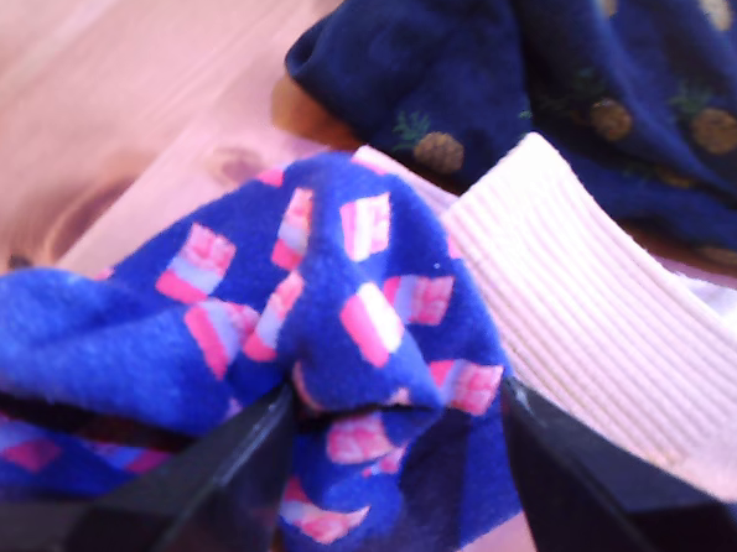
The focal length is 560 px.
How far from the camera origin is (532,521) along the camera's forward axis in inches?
4.45

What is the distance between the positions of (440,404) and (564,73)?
11.9cm

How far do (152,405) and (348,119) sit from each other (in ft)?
0.347

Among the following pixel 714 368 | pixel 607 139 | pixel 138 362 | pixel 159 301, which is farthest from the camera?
pixel 607 139

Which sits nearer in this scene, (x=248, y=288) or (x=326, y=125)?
(x=248, y=288)

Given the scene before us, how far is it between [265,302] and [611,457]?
7.5 cm

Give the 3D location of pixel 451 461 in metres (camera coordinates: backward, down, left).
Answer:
(-0.140, 0.046, -0.021)

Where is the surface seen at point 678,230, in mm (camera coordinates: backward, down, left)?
(-190, -15, -106)

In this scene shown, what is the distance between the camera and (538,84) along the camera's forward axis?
185 mm

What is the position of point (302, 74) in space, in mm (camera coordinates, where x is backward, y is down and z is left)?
(-166, -59, 19)

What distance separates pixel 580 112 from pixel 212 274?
0.128m

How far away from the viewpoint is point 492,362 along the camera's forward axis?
0.139 m

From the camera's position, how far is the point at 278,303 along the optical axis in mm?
118

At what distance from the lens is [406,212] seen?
0.143m

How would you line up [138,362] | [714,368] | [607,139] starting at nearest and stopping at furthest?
1. [138,362]
2. [714,368]
3. [607,139]

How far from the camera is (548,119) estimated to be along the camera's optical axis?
0.188 m

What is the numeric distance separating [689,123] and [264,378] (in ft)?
0.507

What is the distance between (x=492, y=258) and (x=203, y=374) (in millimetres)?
82

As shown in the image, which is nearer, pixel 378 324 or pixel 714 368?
pixel 378 324

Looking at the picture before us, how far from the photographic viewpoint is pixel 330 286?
0.116 metres

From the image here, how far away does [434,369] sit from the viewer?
5.64 inches

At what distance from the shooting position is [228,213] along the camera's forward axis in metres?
0.145

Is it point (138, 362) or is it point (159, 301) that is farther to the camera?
point (159, 301)
